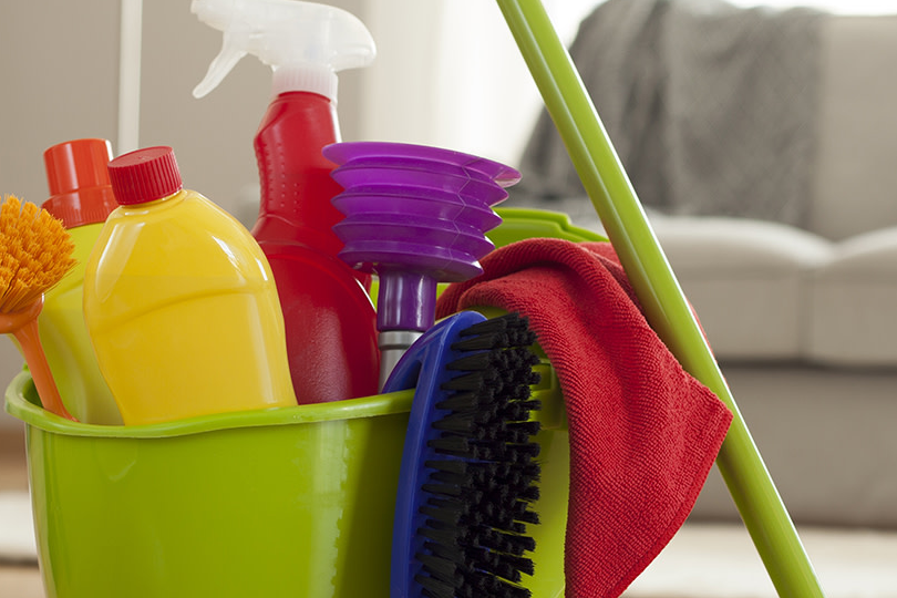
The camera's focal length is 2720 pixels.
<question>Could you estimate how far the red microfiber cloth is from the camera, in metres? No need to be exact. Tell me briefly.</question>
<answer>The depth is 1.5 metres.</answer>
